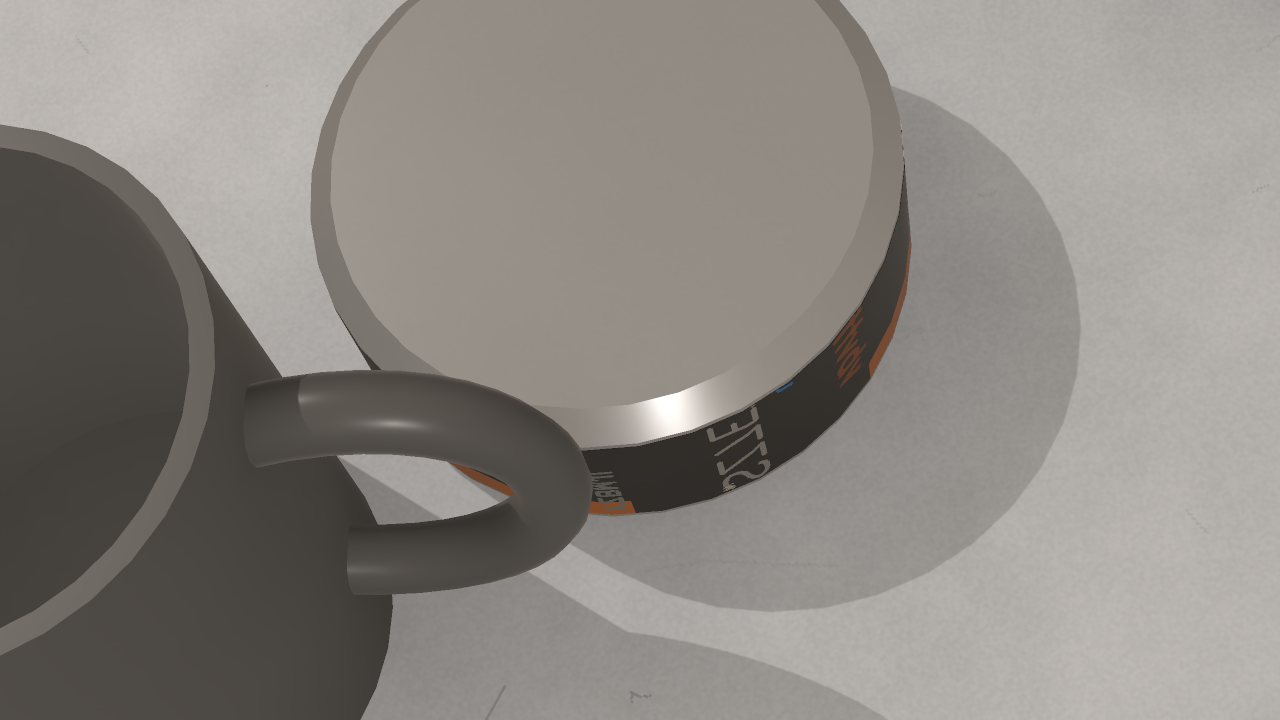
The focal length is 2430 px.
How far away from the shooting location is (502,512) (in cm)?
32.2

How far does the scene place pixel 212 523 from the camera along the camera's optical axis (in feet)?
0.92

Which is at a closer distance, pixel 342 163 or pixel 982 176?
pixel 342 163

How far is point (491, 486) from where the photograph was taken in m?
0.35

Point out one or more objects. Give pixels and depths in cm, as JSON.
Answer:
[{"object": "can", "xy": [624, 224], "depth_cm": 33.5}]

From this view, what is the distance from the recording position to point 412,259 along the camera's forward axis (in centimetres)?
33.8

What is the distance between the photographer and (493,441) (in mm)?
288

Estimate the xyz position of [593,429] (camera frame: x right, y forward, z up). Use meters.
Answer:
(-0.006, 0.326, -0.009)

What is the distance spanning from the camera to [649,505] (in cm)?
34.8

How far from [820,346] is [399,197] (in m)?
0.06

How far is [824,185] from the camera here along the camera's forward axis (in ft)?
1.09

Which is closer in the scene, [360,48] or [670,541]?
[670,541]

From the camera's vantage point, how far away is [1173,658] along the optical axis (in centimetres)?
33.6

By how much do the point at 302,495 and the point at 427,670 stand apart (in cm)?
5.1

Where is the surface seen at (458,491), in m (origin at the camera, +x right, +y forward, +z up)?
(-0.027, 0.361, -0.020)

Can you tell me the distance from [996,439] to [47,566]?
14.1cm

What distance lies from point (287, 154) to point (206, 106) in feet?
0.06

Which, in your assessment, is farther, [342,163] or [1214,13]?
[1214,13]
